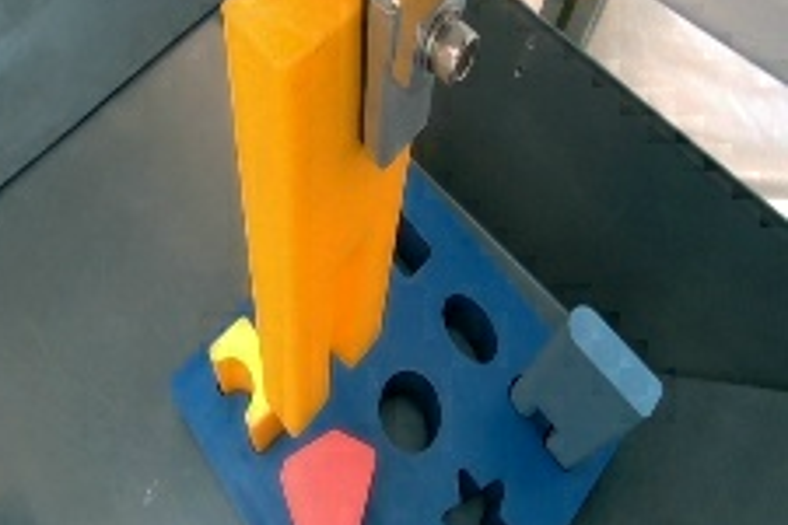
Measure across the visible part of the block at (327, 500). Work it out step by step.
True size ≈ 4.6 cm
Edges: (284, 491), (366, 509)
Apparent size = √((366 − 284)² + (509 − 491)²) = 84 px
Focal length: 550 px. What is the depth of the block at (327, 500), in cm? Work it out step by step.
Distance = focal length × true size / apparent size = 550 × 4.6 / 84 = 30.1 cm
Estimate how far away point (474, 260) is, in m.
0.42
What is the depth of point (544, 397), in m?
0.34
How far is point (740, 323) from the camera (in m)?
0.36
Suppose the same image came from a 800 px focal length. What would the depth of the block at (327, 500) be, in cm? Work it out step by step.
Distance = focal length × true size / apparent size = 800 × 4.6 / 84 = 43.8 cm
